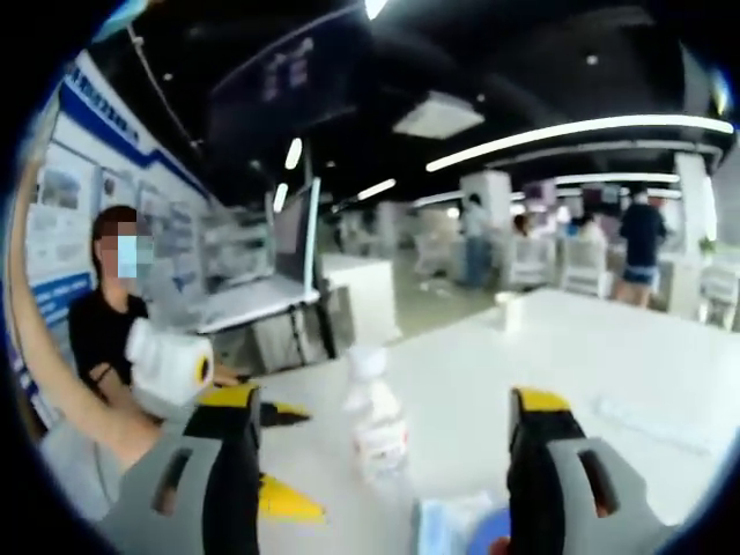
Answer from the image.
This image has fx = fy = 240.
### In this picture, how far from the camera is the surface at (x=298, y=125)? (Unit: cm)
The surface at (x=298, y=125) sits about 46.3cm away.

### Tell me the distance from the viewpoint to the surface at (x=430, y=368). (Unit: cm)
The surface at (x=430, y=368) sits about 45.5cm away.

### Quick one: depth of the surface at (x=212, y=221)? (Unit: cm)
Somewhere near 359.8cm.

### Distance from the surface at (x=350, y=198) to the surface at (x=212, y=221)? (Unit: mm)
2715mm

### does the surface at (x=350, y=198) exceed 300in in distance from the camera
No

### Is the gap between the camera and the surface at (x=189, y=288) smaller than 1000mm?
No

